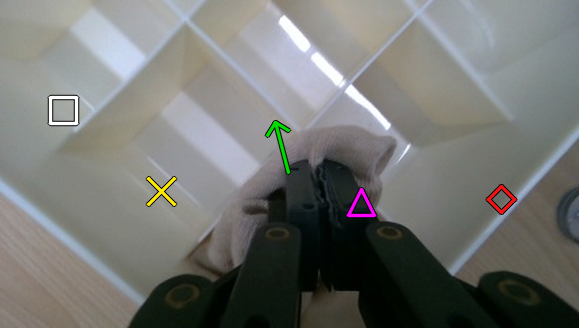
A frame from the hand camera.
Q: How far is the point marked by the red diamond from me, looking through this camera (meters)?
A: around 0.091 meters
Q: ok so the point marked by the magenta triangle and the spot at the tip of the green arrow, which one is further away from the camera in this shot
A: the spot at the tip of the green arrow
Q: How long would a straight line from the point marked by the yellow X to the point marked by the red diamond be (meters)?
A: around 0.143 meters
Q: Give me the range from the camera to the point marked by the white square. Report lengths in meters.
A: around 0.135 meters
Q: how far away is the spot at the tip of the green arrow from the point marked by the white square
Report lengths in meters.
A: around 0.098 meters
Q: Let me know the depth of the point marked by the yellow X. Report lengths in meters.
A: around 0.150 meters
